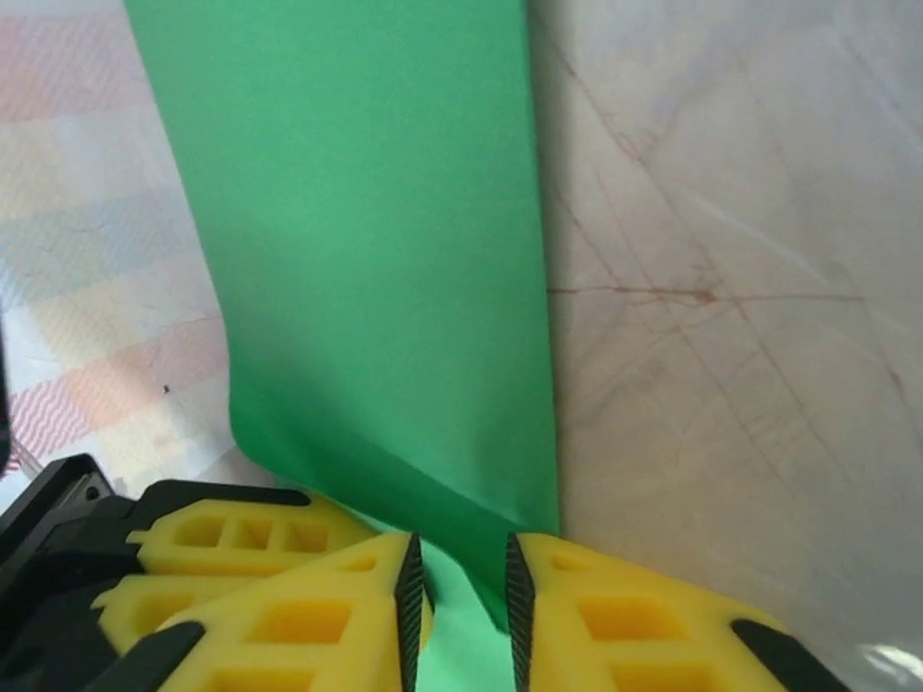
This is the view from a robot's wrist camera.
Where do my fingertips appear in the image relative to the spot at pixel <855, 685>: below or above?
The fingertips appear above the spot at pixel <855, 685> in the image.
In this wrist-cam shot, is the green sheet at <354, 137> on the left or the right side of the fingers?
The green sheet at <354, 137>? left.
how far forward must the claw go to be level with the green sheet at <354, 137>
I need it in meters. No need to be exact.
Approximately 0.02 m.
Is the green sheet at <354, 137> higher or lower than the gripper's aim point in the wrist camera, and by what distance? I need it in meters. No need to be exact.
0.06 m up in the wrist view.
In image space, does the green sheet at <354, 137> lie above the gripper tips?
Yes.
